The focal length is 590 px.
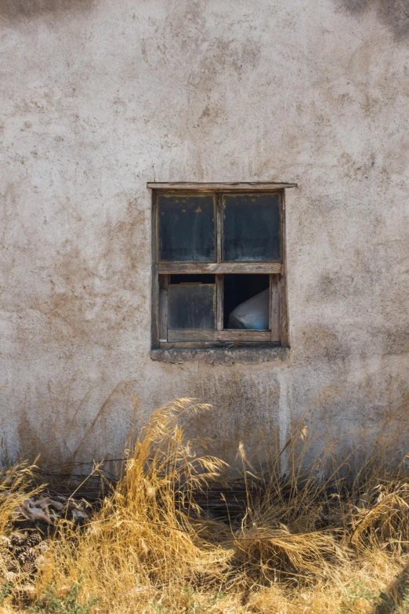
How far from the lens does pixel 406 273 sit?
4113 millimetres

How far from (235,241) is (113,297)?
959 millimetres

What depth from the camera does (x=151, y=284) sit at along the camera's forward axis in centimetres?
410

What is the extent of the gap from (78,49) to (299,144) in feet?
5.39

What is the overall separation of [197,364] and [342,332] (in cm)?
104

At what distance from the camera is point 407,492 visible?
148 inches

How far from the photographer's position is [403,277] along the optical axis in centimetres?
412

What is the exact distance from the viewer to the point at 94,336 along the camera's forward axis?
159 inches

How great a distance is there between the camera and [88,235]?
4.04 meters

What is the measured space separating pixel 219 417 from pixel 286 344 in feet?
2.27

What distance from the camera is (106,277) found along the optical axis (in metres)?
4.05

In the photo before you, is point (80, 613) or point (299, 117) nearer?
point (80, 613)

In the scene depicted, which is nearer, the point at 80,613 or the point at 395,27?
the point at 80,613

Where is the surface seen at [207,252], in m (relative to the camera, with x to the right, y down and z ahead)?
(0.02, -0.39, 4.22)

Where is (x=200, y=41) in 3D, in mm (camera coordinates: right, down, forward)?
(-29, -1808, 4016)

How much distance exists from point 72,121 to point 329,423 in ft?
8.98

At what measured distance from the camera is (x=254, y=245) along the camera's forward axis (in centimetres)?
422

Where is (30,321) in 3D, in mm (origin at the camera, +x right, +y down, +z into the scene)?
(-1193, 102, 4043)

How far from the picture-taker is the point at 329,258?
4.10 m

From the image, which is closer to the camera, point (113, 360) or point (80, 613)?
point (80, 613)

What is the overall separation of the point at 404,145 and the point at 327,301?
3.96ft
